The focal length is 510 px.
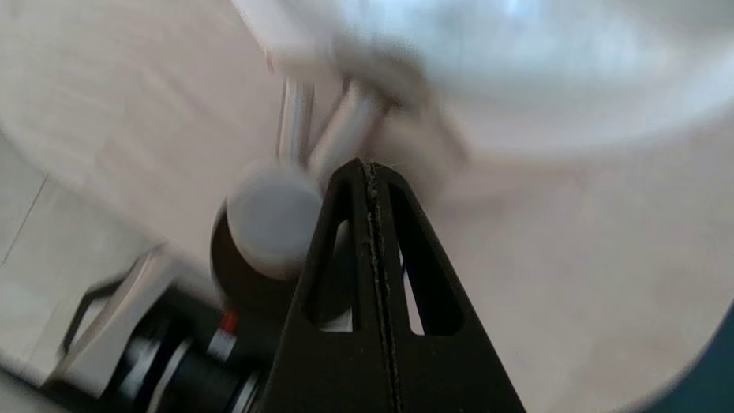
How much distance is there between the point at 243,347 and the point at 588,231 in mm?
739

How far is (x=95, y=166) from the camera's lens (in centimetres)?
39.9

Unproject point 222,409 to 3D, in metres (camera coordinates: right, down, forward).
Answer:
(-0.279, 0.388, 0.950)

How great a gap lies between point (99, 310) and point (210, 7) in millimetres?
819

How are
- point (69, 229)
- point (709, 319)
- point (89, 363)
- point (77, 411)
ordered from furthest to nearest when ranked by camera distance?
point (69, 229) > point (89, 363) > point (77, 411) > point (709, 319)

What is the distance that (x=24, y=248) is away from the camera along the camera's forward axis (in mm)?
1261

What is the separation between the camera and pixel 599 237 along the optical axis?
0.37 m

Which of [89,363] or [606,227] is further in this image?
[89,363]

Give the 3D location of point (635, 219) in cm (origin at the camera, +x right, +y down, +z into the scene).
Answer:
(18.7, 0.9, 37.4)

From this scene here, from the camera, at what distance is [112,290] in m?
0.99

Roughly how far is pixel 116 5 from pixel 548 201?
14.85 inches

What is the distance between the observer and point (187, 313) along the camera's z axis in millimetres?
962

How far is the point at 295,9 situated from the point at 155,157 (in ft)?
0.94

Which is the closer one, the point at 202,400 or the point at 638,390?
the point at 638,390

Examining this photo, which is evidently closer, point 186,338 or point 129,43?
point 129,43

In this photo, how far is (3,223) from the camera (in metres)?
1.27

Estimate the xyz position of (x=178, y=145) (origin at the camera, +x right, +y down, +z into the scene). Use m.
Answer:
(-0.150, -0.049, 0.390)

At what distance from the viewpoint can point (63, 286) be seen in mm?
1242

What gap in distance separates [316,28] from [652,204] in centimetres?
31.6

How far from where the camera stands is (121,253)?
122.6 centimetres

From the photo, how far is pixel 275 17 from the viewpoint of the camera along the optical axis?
146mm

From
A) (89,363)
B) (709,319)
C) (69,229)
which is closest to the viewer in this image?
(709,319)

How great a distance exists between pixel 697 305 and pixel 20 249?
145.4cm
